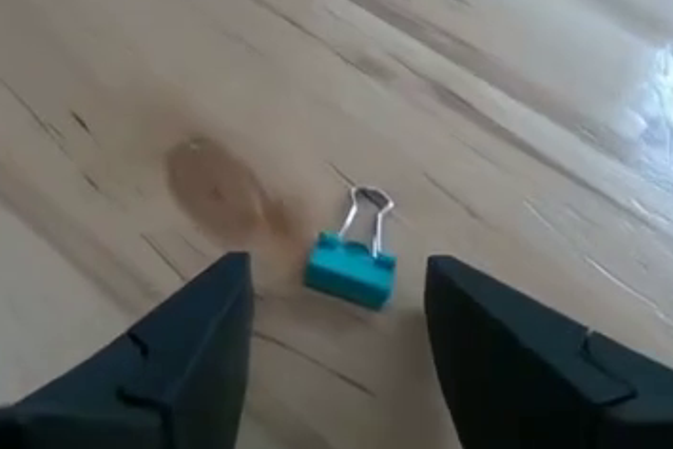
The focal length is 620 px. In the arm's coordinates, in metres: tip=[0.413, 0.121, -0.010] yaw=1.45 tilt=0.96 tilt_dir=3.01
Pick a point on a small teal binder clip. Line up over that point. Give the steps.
Small teal binder clip: pixel (350, 267)
Where the gripper would land: (347, 284)
Error right in the image ≈ 0.001 m
Error up in the image ≈ 0.003 m
Image right, in the arm's axes = (cos(yaw), sin(yaw)) = (cos(1.45), sin(1.45)) = (0.121, 0.993)
Image up, in the arm's axes = (-sin(yaw), cos(yaw)) = (-0.993, 0.121)
Move = error right · image right + error up · image up = 0.001 · (0.121, 0.993) + 0.003 · (-0.993, 0.121) = (-0.003, 0.001) m
New position = tip + move = (0.413, 0.121) + (-0.003, 0.001) = (0.410, 0.122) m
Length of the move = √((-0.003)² + 0.001²) = 0.003 m
Lined up before moving (within 0.02 m)? 0.003 < 0.02, so yes
